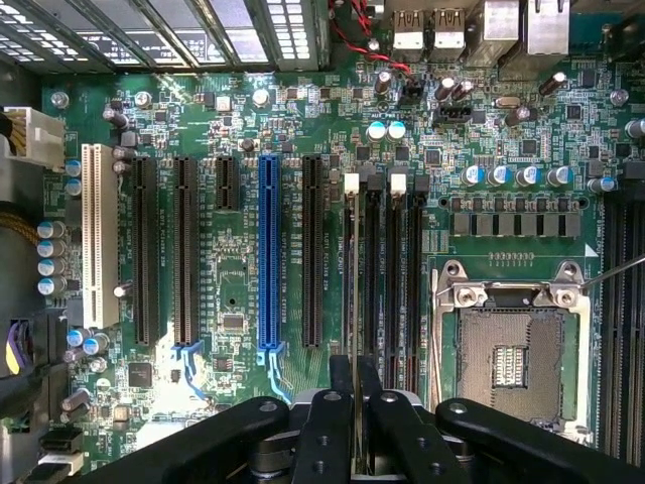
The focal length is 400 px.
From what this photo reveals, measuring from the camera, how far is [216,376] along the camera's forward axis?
0.650ft

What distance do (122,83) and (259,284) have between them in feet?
0.398

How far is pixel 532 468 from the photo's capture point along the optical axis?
0.272ft

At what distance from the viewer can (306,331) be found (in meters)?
0.186

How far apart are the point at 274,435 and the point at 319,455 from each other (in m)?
0.021

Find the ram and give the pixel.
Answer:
[355, 301]

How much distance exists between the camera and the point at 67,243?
7.76 inches

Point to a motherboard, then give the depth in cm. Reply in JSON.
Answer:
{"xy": [233, 301], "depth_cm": 19.6}

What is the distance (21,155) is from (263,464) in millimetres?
170

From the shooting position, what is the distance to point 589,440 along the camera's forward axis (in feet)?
0.622

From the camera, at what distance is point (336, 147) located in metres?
0.193

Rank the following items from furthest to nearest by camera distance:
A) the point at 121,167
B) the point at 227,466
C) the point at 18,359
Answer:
the point at 121,167
the point at 18,359
the point at 227,466

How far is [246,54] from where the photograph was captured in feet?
0.588

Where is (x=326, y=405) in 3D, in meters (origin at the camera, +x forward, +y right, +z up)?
(0.104, 0.001, -0.042)

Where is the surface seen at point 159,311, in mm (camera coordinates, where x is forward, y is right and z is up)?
(197, -81, -32)

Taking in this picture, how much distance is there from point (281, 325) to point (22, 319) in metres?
0.116

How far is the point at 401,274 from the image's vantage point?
191mm

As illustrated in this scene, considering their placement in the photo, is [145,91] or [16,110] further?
[145,91]

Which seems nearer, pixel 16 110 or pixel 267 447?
pixel 267 447
